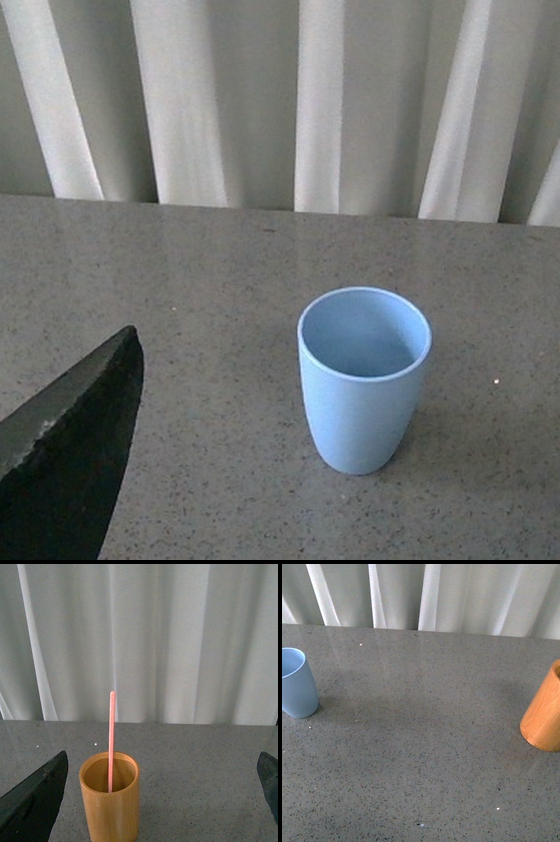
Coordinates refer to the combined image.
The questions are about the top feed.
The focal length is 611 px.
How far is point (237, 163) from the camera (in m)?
0.650
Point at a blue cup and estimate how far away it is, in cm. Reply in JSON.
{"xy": [362, 380], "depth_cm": 32.1}
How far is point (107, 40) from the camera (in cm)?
59.3
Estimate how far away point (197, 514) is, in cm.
36.6
